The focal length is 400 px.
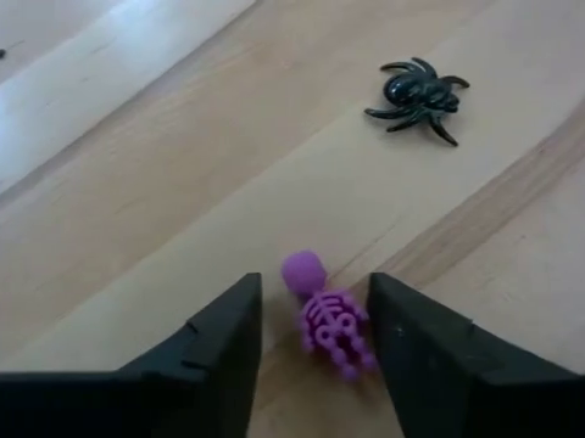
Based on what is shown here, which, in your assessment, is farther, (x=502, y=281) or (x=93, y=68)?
(x=93, y=68)

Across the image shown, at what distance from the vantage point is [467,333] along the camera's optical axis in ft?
0.23

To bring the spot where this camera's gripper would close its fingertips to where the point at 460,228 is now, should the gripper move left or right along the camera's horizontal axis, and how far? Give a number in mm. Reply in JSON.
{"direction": "right", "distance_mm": 39}

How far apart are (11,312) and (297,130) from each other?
4.04 inches

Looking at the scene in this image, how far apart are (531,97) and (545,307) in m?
0.06

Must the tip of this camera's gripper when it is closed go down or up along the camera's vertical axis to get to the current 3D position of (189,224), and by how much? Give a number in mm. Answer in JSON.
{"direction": "up", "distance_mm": 18}

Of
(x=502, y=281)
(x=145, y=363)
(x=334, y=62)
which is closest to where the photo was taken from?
(x=145, y=363)

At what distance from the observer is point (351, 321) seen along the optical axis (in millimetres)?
99

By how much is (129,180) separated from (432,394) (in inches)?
4.00

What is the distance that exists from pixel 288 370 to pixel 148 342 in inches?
1.59

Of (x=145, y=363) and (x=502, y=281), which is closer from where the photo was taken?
(x=145, y=363)

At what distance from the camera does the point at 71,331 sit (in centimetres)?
11.2

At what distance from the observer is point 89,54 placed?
0.444 feet

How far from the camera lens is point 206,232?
4.57 inches

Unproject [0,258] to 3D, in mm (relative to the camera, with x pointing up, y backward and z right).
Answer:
(-12, -120, -91)

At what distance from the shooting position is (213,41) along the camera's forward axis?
132mm

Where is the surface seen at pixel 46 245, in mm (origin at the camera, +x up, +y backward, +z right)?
(-8, -119, -76)

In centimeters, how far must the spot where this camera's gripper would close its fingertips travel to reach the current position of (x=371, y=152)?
4.4

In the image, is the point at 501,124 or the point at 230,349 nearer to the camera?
the point at 230,349

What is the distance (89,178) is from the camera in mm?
124

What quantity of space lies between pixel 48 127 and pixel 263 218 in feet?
0.27

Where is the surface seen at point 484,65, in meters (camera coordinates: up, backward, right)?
(0.047, -0.121, 0.058)

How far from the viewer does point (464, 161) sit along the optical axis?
4.51 inches

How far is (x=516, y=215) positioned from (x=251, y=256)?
7.4 cm

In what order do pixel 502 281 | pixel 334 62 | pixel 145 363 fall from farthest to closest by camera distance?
pixel 334 62 > pixel 502 281 > pixel 145 363

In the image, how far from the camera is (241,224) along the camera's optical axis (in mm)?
116

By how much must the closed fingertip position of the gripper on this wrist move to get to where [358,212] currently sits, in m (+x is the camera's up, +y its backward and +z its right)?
(0.022, -0.004, 0.012)
